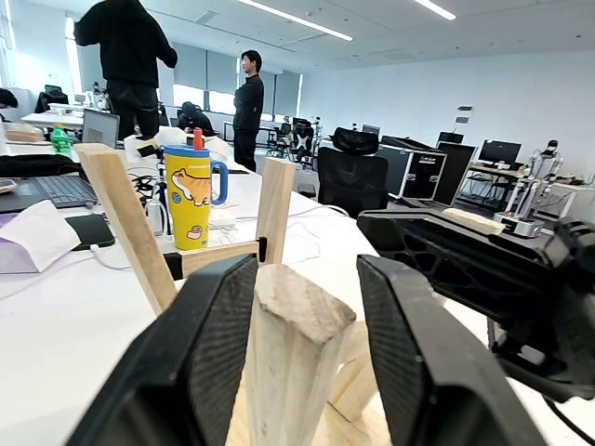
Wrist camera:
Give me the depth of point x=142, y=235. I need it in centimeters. roughly 20.2 cm
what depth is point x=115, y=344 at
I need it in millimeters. roughly 352 mm
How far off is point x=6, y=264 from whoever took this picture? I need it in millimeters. roughly 442 mm
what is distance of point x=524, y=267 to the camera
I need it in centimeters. roughly 10.7 cm
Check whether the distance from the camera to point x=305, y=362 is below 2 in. no
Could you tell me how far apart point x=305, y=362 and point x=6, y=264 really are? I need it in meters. roughly 0.582 m
